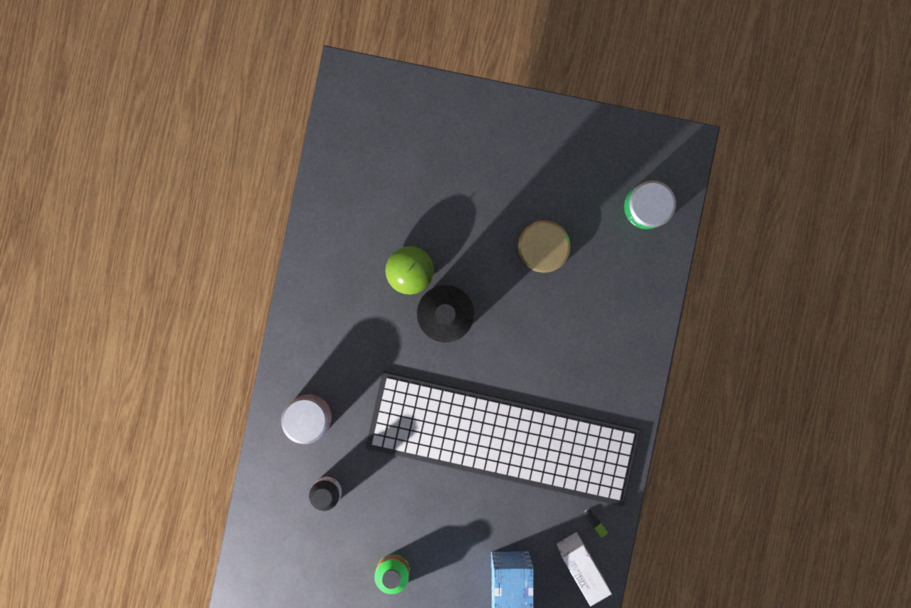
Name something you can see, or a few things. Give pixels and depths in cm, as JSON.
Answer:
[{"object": "can", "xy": [306, 418], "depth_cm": 330.2}]

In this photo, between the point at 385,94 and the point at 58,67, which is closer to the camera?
the point at 385,94

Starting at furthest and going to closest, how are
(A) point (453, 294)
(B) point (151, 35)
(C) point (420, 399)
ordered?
1. (B) point (151, 35)
2. (C) point (420, 399)
3. (A) point (453, 294)

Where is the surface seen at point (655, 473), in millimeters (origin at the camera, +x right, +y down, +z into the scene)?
(411, 348, 4263)

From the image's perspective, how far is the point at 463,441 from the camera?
3399mm

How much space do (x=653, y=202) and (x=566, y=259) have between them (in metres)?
0.18

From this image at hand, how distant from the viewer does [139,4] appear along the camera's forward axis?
4259 mm

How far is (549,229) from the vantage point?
11.077 ft

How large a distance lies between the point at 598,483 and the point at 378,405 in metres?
0.38

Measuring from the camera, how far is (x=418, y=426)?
339.6 centimetres

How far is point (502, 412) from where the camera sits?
3.40 meters

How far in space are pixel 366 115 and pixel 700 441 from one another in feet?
4.01

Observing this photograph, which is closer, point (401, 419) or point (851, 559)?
point (401, 419)

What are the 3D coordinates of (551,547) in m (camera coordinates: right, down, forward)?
(0.157, 0.400, 3.413)

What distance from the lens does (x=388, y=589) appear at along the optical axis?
3324mm

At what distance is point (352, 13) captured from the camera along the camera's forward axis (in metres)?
4.26

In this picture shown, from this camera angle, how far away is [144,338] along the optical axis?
4262 millimetres

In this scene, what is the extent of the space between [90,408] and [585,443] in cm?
129.2
